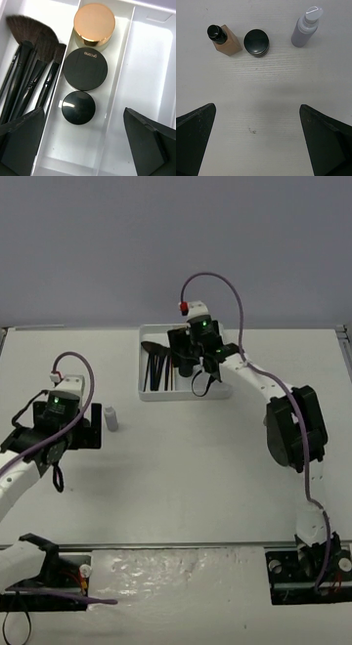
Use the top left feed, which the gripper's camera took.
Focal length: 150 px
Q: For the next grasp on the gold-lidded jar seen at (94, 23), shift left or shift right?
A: right
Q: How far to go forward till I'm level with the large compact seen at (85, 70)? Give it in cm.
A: 7.5
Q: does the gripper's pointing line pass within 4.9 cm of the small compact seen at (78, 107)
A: Yep
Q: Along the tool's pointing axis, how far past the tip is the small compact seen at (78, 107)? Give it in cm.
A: 3.0
